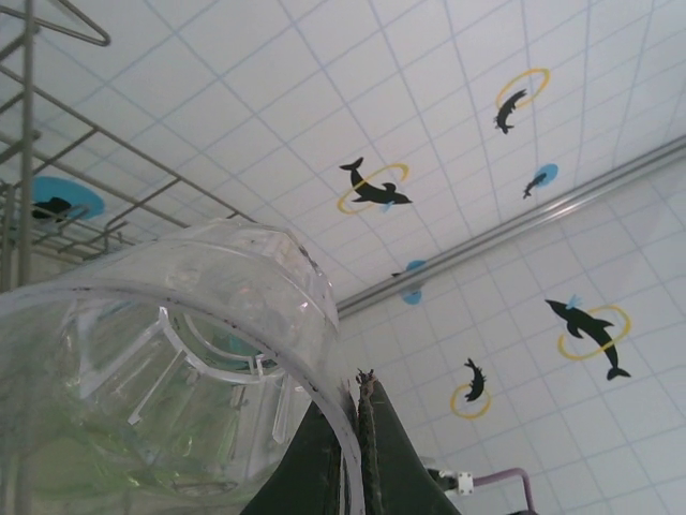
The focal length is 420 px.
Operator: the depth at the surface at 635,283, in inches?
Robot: 31.0 inches
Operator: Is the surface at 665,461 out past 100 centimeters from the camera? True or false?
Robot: False
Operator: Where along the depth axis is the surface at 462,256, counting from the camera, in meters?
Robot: 0.921 meters
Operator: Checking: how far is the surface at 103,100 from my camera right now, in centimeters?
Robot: 41.2 centimeters
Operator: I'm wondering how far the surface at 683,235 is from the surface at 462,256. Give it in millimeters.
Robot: 403 millimeters
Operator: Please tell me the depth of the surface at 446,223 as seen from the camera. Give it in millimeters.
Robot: 835 millimeters
